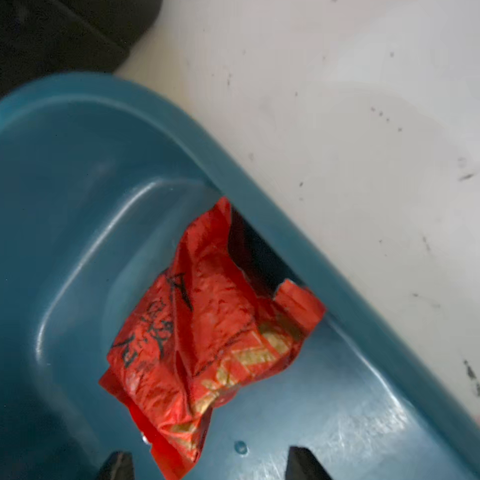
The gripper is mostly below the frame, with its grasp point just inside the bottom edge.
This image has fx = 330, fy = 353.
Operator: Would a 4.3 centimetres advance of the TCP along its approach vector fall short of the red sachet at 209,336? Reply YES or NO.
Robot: NO
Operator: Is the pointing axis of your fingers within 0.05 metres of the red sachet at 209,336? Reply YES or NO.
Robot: YES
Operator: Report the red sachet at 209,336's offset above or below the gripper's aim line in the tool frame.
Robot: up by 2.4 centimetres
